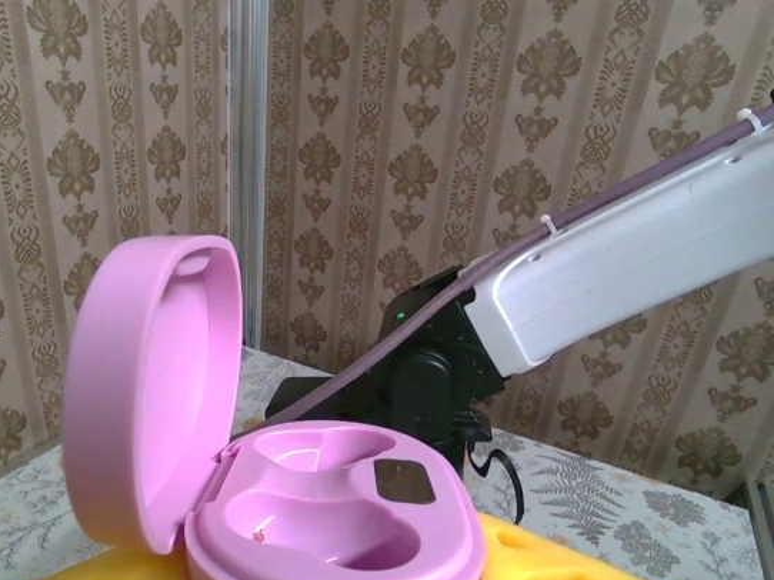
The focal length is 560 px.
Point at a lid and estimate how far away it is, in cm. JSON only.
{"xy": [163, 356], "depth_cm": 8.9}
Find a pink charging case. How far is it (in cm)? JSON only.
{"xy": [332, 535], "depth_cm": 7.6}
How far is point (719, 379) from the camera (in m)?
0.635
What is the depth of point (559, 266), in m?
0.277
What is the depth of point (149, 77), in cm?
65.9
